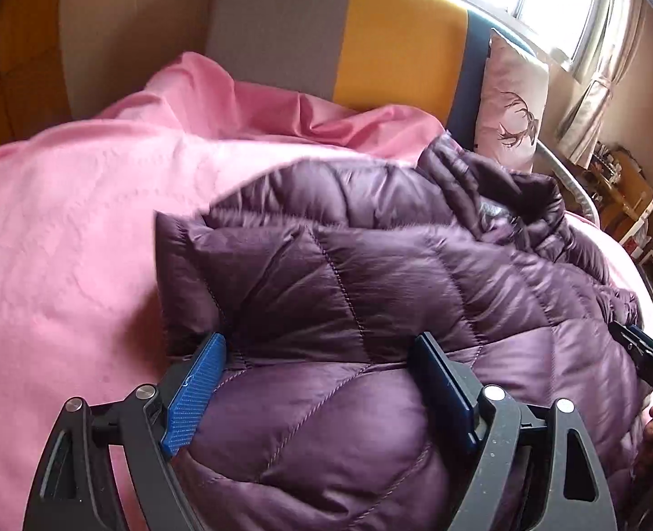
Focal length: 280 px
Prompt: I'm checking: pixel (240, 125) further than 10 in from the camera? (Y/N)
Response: Y.

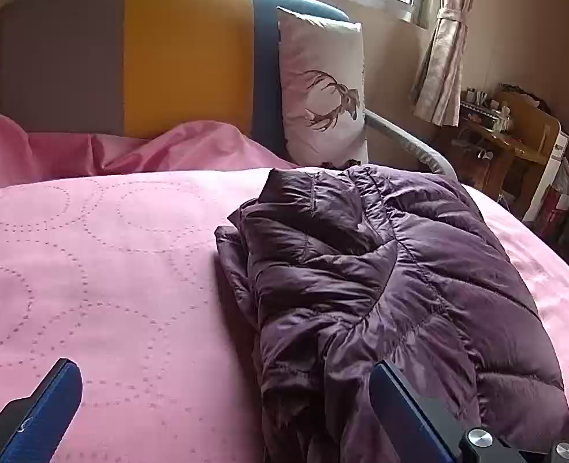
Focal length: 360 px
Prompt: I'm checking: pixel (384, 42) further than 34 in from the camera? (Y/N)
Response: Y.

